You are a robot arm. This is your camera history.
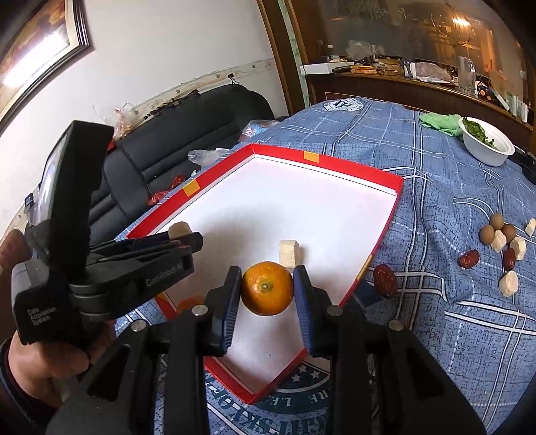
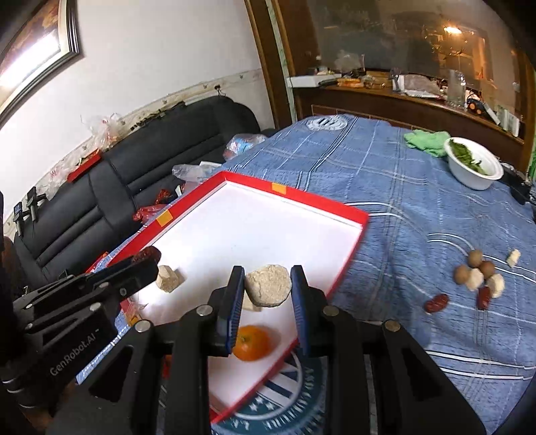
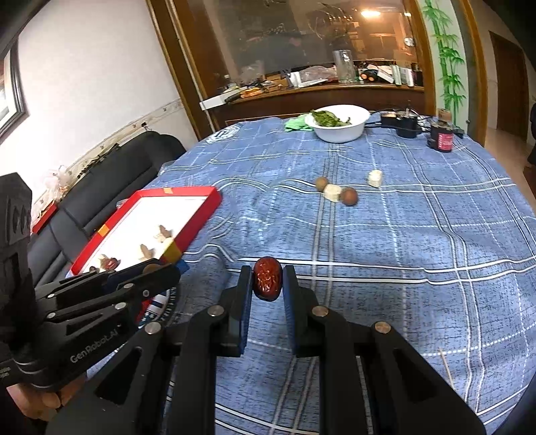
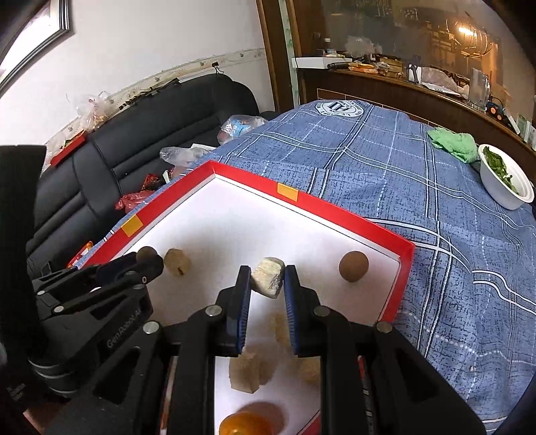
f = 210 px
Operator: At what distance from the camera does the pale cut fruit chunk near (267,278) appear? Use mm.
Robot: 106 mm.
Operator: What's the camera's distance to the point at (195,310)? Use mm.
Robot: 144 mm.
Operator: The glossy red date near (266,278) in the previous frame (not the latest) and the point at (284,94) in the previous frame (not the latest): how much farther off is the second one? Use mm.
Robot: 621 mm.
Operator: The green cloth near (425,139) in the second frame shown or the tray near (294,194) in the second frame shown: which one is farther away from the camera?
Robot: The green cloth.
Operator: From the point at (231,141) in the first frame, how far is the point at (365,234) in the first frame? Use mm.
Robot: 995 mm.
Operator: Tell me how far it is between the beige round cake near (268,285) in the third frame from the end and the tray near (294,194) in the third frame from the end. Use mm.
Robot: 180 mm.
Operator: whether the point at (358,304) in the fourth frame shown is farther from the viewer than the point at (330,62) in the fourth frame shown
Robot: No.
